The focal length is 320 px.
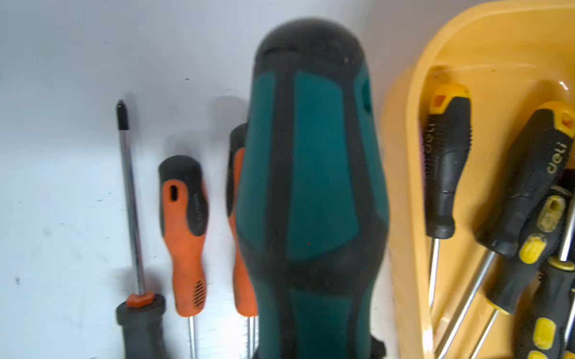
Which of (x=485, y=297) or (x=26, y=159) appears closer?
(x=26, y=159)

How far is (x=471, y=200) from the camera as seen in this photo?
20.6cm

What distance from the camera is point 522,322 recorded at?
0.685 feet

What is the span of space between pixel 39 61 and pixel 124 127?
5.5 centimetres

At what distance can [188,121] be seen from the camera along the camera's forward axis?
0.190 m

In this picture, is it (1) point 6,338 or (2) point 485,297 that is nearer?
(1) point 6,338

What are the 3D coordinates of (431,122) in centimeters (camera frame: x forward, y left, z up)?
(18.2, -8.5, 3.1)

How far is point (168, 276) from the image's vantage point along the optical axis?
0.644 feet

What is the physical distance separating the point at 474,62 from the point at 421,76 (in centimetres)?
9.2

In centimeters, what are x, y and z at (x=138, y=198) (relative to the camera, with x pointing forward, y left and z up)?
(19.1, 8.4, -1.0)

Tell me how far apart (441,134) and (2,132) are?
24.0cm

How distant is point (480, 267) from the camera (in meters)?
0.203

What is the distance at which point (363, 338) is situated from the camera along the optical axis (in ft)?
0.234

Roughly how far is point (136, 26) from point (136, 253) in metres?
0.118

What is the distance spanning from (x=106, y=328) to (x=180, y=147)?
10.7 cm

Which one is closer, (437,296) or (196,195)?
(196,195)

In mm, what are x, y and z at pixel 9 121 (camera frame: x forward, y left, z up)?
(183, 148, 29)

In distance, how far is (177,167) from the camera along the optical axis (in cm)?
17.0

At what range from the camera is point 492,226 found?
7.66 inches

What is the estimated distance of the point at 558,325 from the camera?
0.625ft

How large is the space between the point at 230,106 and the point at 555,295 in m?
0.226
